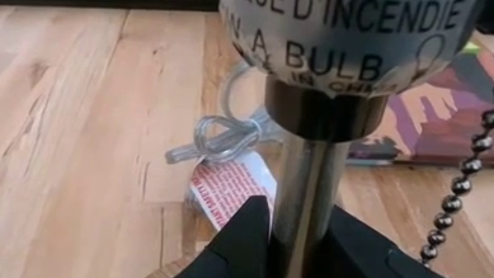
**Estimate depth: the point at (347, 106).
(1) 0.069 metres
(2) 0.096 metres**
1

**Is the point at (313, 67) out past 0.03 metres from the camera?
(1) Yes
(2) No**
1

**What depth would a depth sensor at the camera report for the point at (110, 37)?
(1) 0.250 metres
(2) 0.419 metres**
2

**Which is further into the scene, the point at (385, 192) or the point at (216, 82)?
(1) the point at (216, 82)
(2) the point at (385, 192)**
1

**Which of the point at (418, 171) and the point at (272, 18) is the camera farther from?
(1) the point at (272, 18)
(2) the point at (418, 171)**
2

**Work out how far the point at (347, 106) is from the point at (385, 192).
(1) 0.214 metres
(2) 0.060 metres
(3) 0.113 metres**
1

